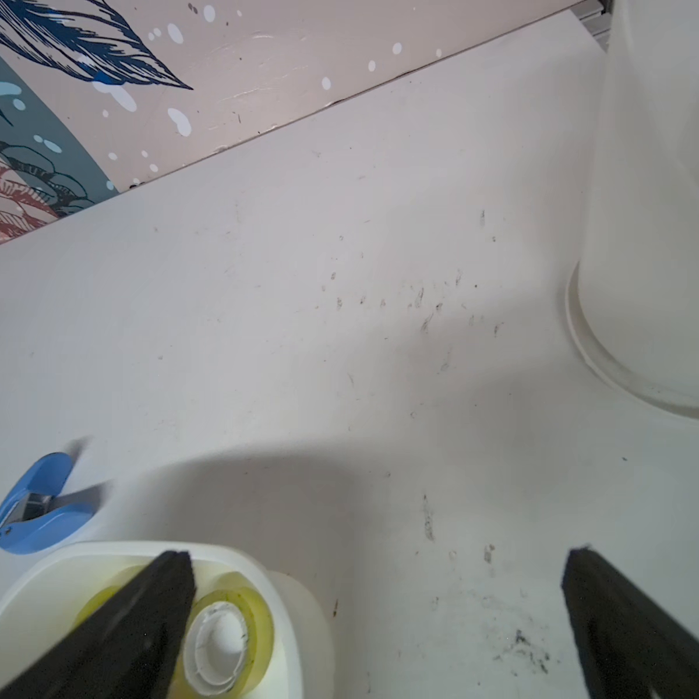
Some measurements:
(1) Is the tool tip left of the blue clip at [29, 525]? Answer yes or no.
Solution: No
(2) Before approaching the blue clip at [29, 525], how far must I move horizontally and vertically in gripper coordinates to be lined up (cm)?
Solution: It's 21.8 centimetres left and 11.7 centimetres down.
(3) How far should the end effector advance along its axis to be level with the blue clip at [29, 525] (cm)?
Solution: 10.9 centimetres or so.
